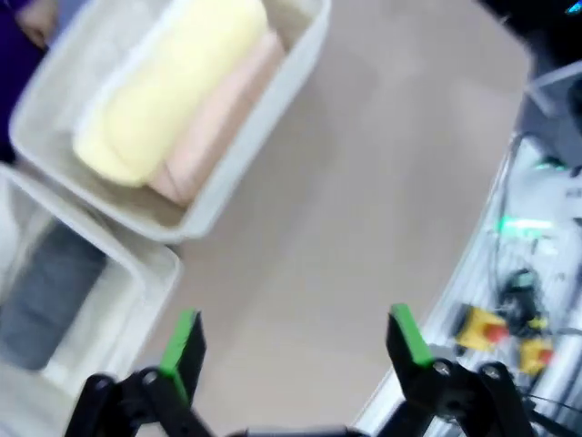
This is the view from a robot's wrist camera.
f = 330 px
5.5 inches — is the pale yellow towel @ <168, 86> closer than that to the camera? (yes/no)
no
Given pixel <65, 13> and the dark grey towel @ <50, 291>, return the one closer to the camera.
the dark grey towel @ <50, 291>
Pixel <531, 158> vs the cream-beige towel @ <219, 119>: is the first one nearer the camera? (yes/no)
no
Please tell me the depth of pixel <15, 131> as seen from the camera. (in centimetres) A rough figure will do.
23 centimetres
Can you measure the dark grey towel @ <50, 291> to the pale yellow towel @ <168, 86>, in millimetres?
242 millimetres
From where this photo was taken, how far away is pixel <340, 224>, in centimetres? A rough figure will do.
40 centimetres
